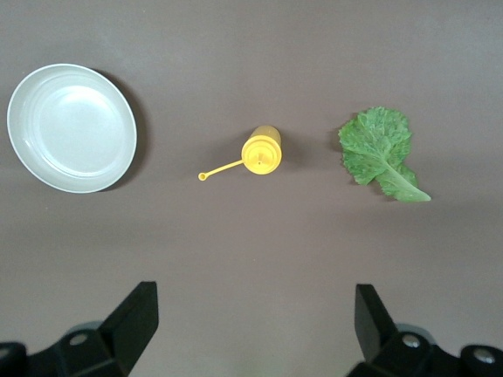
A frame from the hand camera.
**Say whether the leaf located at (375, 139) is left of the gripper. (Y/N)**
N

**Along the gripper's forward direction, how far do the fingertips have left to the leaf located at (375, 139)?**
36.5 cm

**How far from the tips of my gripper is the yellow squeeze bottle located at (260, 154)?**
24.1 cm

